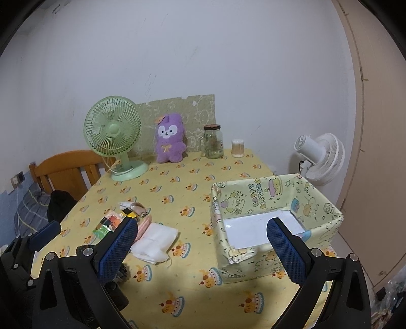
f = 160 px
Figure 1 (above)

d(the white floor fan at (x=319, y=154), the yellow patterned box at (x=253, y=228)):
603 mm
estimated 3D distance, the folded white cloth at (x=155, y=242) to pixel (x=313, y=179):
752 mm
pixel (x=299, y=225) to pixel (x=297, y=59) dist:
858 mm
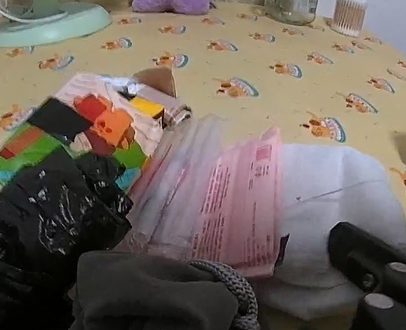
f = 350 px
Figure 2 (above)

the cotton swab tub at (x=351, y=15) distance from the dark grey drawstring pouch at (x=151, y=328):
615 mm
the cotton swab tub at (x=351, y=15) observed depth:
529 mm
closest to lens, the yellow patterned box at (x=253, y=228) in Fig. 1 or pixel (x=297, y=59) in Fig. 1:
The yellow patterned box at (x=253, y=228) in Fig. 1
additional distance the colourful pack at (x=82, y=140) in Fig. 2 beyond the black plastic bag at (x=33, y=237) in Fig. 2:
46 mm
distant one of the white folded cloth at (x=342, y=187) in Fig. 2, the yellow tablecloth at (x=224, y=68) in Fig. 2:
The yellow tablecloth
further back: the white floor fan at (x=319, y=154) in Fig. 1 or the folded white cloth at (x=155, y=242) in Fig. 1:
The white floor fan
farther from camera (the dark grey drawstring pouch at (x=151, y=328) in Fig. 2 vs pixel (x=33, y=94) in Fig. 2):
Pixel (x=33, y=94) in Fig. 2
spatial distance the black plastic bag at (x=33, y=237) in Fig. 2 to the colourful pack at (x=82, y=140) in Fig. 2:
56 mm
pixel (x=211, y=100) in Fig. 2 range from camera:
269 mm
